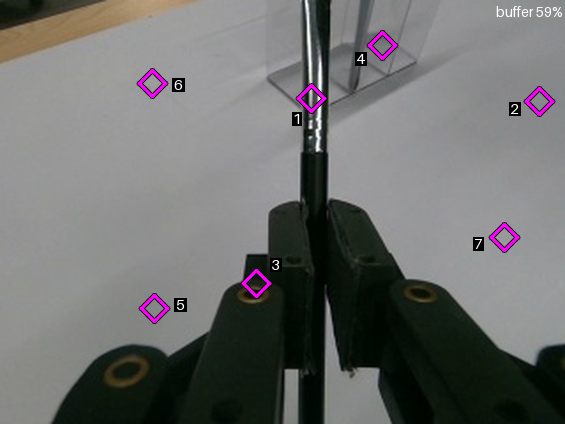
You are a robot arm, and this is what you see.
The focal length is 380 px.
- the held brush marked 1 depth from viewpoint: 8.8 centimeters
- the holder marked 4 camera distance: 28.2 centimeters
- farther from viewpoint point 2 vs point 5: point 2
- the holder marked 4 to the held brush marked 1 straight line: 22.7 centimeters
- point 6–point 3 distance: 27.6 centimeters
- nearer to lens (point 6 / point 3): point 3
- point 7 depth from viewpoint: 23.0 centimeters
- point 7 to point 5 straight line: 20.4 centimeters
